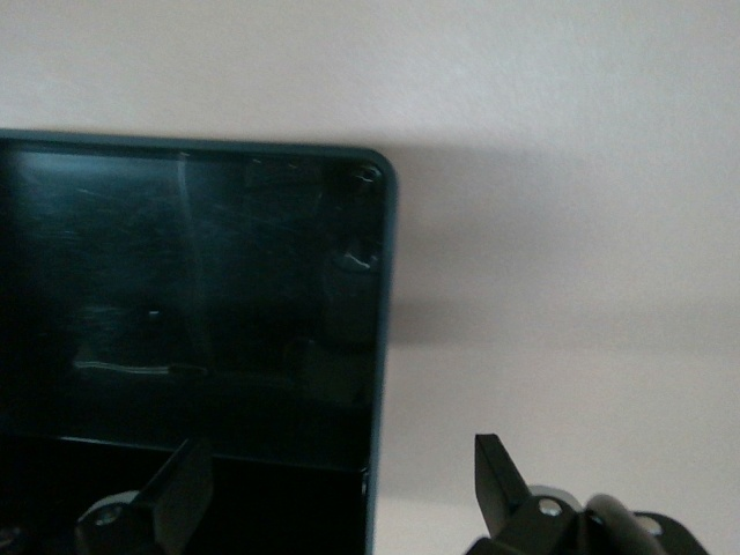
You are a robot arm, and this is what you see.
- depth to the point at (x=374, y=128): 255 mm
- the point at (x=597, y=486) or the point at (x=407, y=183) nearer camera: the point at (x=407, y=183)
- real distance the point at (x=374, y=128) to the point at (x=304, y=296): 112 mm
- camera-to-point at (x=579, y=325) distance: 278 mm
